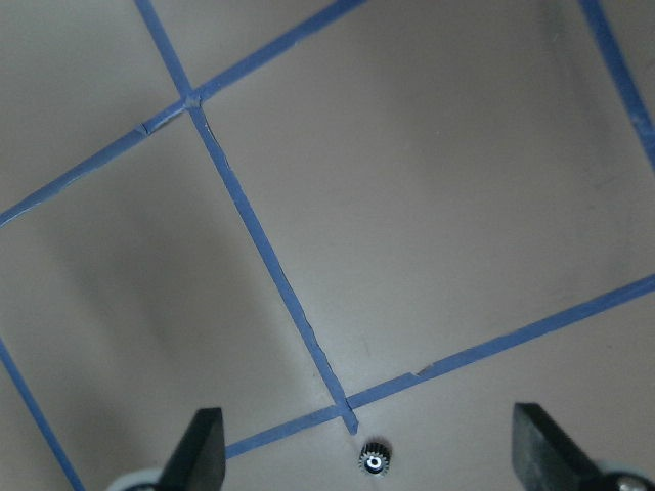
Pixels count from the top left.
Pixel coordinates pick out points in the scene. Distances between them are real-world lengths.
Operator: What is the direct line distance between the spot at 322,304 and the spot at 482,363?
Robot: about 11.5 centimeters
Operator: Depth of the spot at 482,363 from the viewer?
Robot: about 32.0 centimeters
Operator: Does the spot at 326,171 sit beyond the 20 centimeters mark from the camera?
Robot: yes
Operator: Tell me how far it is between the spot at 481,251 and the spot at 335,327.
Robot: about 11.2 centimeters
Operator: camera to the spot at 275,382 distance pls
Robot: about 34.9 centimeters
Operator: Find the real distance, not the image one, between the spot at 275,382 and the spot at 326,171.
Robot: about 15.8 centimeters
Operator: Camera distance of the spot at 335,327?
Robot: about 33.4 centimeters
